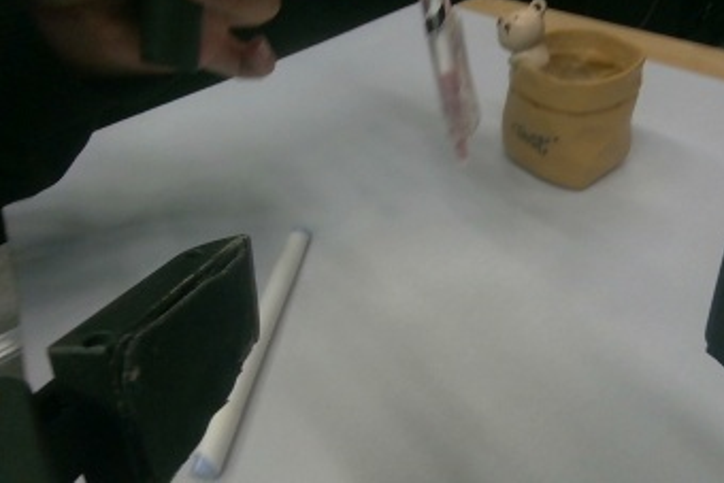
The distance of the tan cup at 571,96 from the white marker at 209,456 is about 0.25 metres.
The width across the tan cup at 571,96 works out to 0.08 metres.
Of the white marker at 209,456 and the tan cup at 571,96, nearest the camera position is the white marker.
